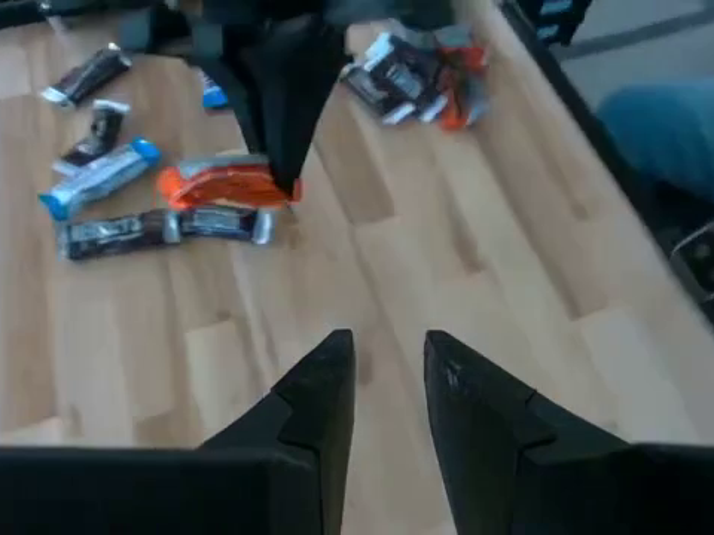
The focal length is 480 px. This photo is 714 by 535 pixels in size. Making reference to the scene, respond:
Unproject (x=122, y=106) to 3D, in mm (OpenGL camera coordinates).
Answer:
(-196, 135, -399)

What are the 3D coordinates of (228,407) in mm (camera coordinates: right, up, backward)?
(-85, -92, -314)

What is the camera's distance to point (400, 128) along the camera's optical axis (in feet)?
1.368

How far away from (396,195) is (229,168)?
0.170 metres

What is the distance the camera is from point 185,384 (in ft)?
1.049

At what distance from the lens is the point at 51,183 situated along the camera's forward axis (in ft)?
1.250

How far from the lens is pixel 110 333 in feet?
1.089

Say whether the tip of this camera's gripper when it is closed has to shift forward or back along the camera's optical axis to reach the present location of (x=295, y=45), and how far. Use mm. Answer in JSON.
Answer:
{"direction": "forward", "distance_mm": 115}

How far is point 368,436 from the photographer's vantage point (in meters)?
0.311

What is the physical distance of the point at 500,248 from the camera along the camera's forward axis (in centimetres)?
37.2

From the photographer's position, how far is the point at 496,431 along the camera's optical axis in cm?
6.6

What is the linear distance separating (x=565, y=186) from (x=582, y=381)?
6.33 inches

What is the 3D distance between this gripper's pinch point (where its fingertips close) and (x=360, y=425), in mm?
220

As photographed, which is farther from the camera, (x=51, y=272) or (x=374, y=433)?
(x=51, y=272)

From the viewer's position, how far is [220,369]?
325mm

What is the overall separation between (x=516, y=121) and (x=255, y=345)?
295 mm

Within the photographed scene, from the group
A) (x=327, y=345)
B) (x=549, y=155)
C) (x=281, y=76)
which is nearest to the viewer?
(x=327, y=345)

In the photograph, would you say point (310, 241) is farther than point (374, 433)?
Yes

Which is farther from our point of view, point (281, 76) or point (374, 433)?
point (374, 433)

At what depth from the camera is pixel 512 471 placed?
61mm

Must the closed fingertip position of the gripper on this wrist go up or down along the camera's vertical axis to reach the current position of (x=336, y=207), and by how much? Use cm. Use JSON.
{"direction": "up", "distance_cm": 6.7}

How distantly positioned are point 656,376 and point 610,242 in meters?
0.105

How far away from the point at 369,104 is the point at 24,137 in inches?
11.55

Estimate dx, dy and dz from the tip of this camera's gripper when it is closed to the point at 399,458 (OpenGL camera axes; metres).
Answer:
(0.019, -0.102, -0.197)

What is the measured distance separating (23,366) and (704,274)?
1.567 ft

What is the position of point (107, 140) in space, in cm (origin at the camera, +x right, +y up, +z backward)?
(-20.3, 10.4, -38.8)

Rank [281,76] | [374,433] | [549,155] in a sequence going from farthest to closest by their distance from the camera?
[549,155], [374,433], [281,76]
